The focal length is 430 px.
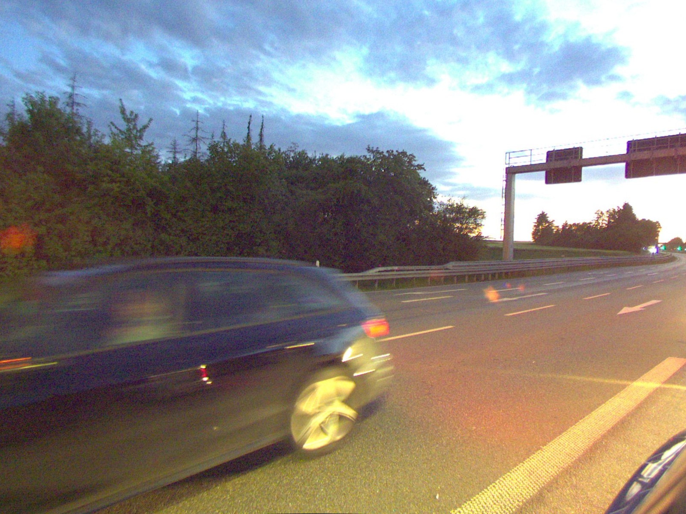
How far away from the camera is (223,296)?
4.01m

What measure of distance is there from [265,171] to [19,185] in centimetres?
928

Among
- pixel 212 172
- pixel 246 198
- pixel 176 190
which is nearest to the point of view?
pixel 212 172

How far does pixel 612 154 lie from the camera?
89.3 ft

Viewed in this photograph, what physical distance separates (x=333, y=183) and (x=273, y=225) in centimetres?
496

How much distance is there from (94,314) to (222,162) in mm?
15988

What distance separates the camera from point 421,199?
85.7ft

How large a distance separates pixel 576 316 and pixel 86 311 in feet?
34.2

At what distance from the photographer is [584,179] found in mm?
29275

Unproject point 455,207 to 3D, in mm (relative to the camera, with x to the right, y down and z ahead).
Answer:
(7847, -3315, 30399)

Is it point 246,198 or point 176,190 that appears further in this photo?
point 246,198

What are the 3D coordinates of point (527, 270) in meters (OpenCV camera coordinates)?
(13.54, 0.92, 32.29)

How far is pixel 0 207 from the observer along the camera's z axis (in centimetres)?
1384

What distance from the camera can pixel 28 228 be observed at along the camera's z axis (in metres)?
14.3

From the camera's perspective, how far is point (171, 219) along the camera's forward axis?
57.8 ft

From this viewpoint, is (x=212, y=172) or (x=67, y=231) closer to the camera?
(x=67, y=231)

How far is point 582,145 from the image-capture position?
93.2 feet

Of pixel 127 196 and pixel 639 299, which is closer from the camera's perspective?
pixel 639 299

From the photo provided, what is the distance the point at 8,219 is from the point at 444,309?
14736 mm

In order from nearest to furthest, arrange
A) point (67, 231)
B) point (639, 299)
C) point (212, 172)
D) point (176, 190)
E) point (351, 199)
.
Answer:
point (639, 299) < point (67, 231) < point (212, 172) < point (176, 190) < point (351, 199)

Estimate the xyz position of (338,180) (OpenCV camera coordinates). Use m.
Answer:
(-0.30, -4.42, 25.30)

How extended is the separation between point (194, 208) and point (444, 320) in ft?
42.2

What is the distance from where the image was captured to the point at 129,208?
1715 centimetres
